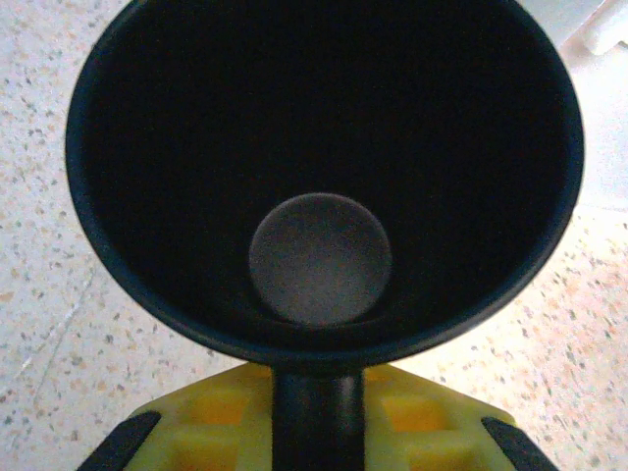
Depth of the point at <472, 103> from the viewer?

8.7 cm

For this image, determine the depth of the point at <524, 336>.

16.5 cm

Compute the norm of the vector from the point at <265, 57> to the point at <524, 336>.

15.3 cm

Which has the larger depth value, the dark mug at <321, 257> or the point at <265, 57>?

The dark mug at <321, 257>

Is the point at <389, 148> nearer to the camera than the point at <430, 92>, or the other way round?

The point at <430, 92>

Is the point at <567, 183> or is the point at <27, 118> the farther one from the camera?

The point at <27, 118>

